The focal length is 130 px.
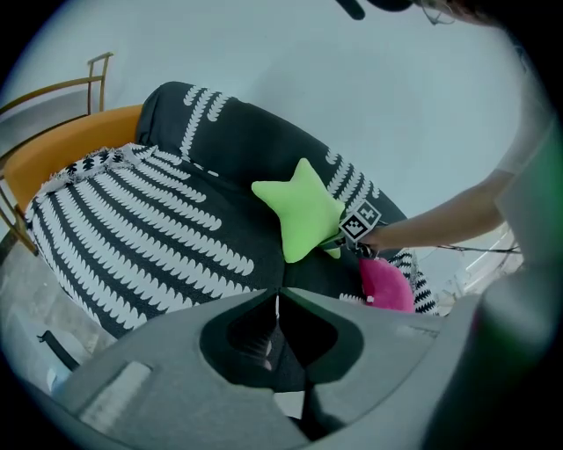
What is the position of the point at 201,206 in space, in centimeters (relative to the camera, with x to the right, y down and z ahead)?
(-21.7, -5.0, 33.0)

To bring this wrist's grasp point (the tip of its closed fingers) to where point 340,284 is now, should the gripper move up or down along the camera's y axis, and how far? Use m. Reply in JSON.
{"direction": "down", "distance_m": 0.141}

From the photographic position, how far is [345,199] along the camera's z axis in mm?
523

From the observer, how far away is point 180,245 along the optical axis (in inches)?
9.35

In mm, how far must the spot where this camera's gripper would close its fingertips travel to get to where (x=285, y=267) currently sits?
251

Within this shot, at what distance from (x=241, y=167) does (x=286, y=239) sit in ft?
1.03

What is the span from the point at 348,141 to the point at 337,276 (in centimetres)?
55.5

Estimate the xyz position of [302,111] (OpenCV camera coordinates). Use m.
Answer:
(0.088, -0.458, 0.430)

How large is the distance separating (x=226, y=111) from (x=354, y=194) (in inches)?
23.47

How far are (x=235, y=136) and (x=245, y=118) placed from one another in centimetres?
7.5

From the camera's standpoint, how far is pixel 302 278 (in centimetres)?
35.0

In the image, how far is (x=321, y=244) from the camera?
1.416ft

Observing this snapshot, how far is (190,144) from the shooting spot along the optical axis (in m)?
0.40

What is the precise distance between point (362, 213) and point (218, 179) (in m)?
0.49

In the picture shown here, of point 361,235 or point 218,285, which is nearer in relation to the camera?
point 218,285

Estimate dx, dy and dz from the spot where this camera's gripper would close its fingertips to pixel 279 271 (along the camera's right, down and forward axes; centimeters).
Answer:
(-1.0, 6.4, 21.7)

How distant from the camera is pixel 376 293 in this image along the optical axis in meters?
0.35

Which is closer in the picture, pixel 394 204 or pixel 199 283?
pixel 199 283

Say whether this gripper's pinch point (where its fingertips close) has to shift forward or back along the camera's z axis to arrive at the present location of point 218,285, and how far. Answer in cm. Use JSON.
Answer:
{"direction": "forward", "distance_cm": 12.1}

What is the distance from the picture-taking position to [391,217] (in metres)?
0.57

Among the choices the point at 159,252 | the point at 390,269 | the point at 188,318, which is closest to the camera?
the point at 188,318

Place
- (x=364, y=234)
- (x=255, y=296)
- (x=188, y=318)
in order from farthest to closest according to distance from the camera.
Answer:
1. (x=364, y=234)
2. (x=255, y=296)
3. (x=188, y=318)

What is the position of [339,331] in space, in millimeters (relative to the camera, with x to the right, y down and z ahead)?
(28, 50, 49)

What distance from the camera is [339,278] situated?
16.07 inches

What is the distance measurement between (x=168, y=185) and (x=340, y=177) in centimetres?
60.0

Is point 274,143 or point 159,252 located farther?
point 274,143

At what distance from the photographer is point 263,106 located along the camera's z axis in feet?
1.38
